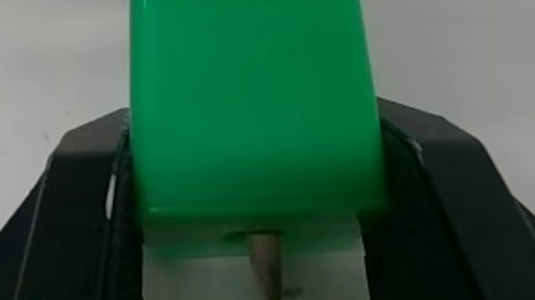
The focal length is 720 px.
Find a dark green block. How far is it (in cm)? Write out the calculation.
Location: (252, 97)
Endpoints: (129, 123), (376, 110)
Size in pixels = √((376 − 129)² + (123 − 110)²) = 247 px
Physical size ≈ 2.7 cm
Distance from the camera = focal length × physical size / size in pixels = 720 × 2.7 / 247 = 7.9 cm
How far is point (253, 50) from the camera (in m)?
0.082
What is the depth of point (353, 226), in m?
0.082
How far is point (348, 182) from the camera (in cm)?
7.5
